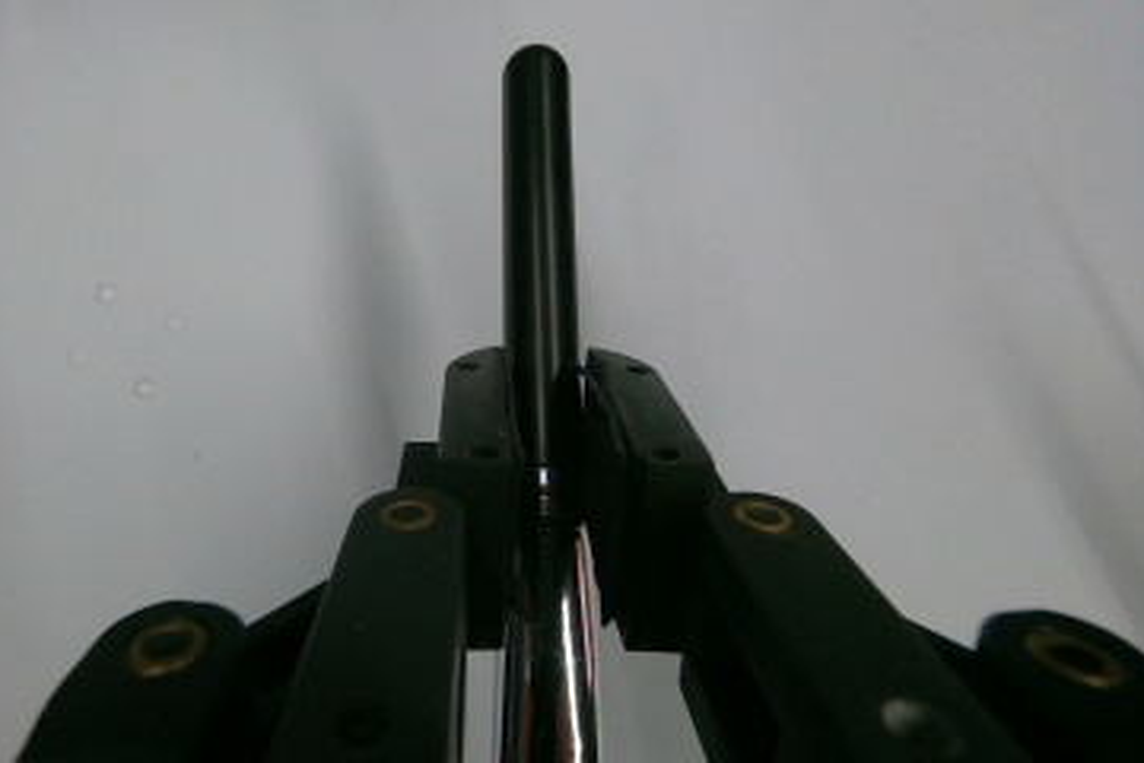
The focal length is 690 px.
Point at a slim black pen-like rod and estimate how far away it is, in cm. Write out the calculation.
Location: (538, 198)
Edges: (541, 46), (541, 465)
Size in the image = 465 - 46 = 419 px
Physical size ≈ 6.0 cm
Depth = focal length * physical size / size in the image = 690 * 6.0 / 419 = 9.9 cm
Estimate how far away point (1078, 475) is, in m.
0.184
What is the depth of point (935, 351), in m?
0.186
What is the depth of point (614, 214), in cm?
17.6
